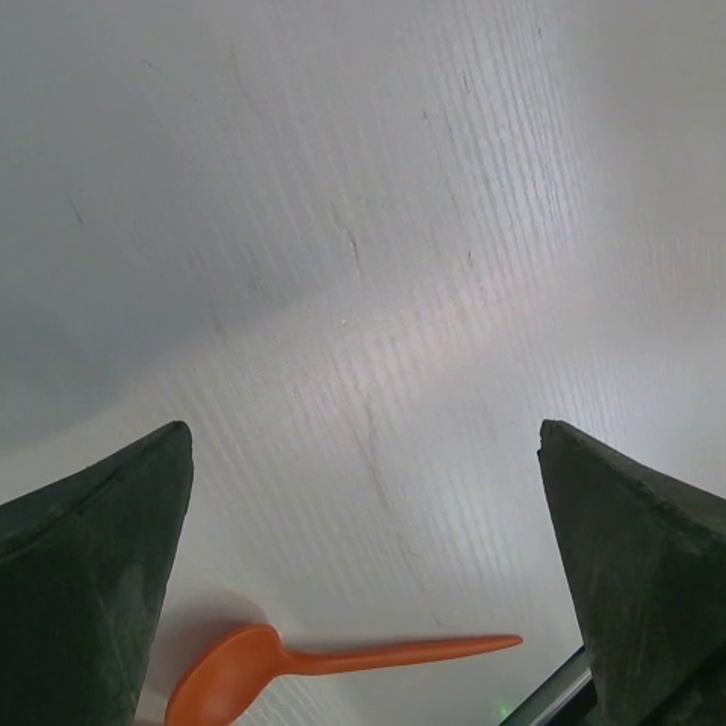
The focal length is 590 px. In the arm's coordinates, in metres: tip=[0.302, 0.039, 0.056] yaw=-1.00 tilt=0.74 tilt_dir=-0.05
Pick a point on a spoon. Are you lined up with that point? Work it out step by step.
Spoon: pixel (325, 666)
Where the gripper would land, going straight down: (298, 385)
Gap right in the picture ~ 0.004 m
Gap up in the picture ~ -0.111 m
Picture right, in the arm's axes = (cos(yaw), sin(yaw)) = (cos(-1.00), sin(-1.00)) = (0.540, -0.841)
Picture up, in the arm's axes = (-sin(yaw), cos(yaw)) = (0.841, 0.540)
Move = gap right * picture right + gap up * picture up = 0.004 * (0.540, -0.841) + (-0.111) * (0.841, 0.540) = (-0.091, -0.063) m
Goal = tip + move = (0.302, 0.039) + (-0.091, -0.063) = (0.211, -0.024) m
Length of the move = sqrt((-0.091)**2 + (-0.063)**2) = 0.111 m
Lined up (within 0.02 m)? 0.111 >= 0.02, so no
